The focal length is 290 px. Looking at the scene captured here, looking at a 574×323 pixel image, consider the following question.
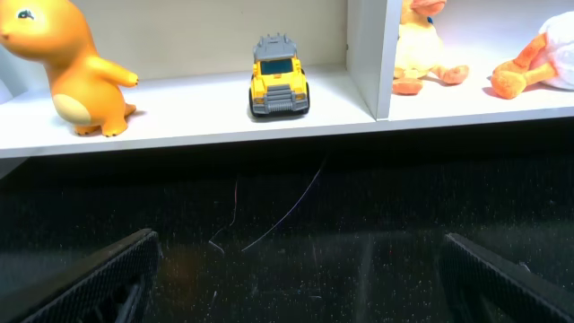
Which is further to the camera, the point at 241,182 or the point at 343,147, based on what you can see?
the point at 343,147

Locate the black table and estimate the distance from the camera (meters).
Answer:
(297, 206), 0.336 meters

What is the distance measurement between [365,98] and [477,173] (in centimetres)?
17.7

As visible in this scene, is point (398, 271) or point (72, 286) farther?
point (398, 271)

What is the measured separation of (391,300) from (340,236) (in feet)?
0.251

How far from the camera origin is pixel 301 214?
1.068 feet

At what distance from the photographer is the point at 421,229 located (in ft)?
0.963

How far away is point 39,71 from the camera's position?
469 millimetres

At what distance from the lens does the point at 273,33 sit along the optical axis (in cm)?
42.9

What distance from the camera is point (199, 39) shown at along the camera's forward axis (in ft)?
1.423

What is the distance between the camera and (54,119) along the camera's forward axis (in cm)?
36.9

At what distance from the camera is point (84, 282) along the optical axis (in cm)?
7.0

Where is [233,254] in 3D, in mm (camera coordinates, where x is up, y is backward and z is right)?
(-91, -287, -46)

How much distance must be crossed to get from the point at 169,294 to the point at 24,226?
9.24 inches

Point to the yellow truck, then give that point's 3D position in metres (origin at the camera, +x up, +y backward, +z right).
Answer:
[279,76], at (0.079, -0.270, -0.001)

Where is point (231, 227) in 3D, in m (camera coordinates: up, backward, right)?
(-0.071, -0.318, -0.053)

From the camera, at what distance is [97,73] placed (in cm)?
28.2

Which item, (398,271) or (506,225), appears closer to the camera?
(398,271)

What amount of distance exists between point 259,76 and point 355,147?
0.214 meters
